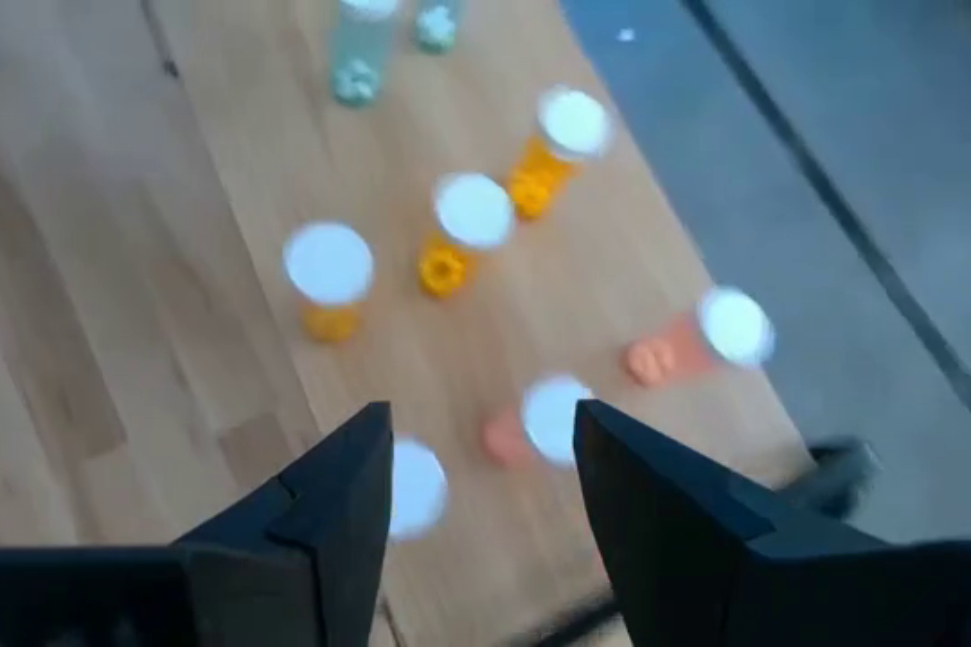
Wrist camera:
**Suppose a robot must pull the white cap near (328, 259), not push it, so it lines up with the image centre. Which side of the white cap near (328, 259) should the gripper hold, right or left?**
right

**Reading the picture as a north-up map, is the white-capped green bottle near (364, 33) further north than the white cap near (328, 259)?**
yes

